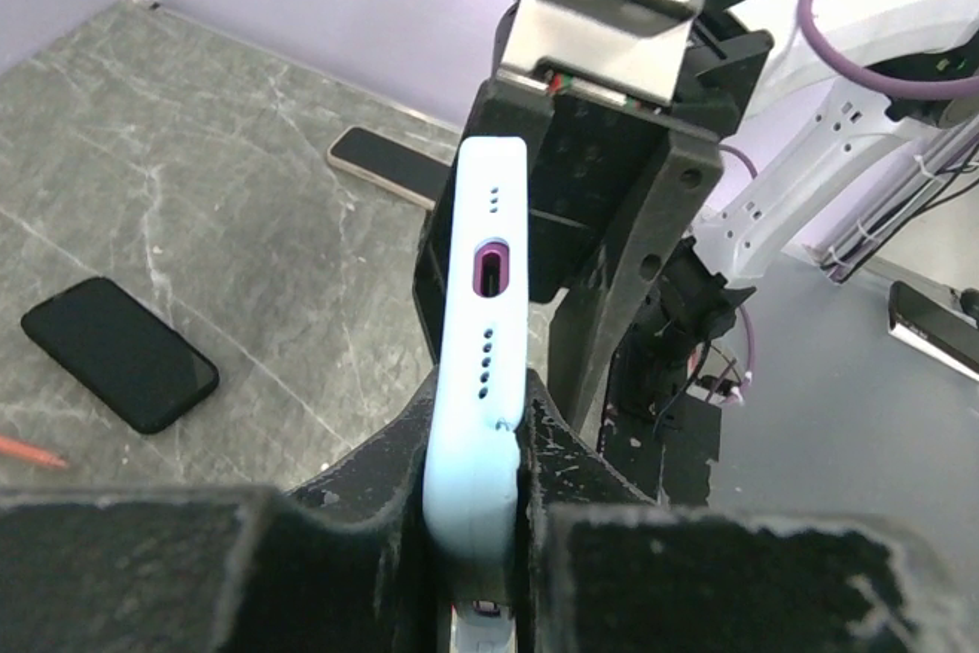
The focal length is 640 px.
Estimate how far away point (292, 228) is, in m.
0.66
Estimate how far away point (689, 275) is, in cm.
59.3
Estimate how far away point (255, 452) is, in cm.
51.2
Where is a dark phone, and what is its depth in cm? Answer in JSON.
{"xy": [924, 325], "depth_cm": 86.2}
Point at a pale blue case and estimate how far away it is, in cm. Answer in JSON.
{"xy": [473, 446], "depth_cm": 8.3}
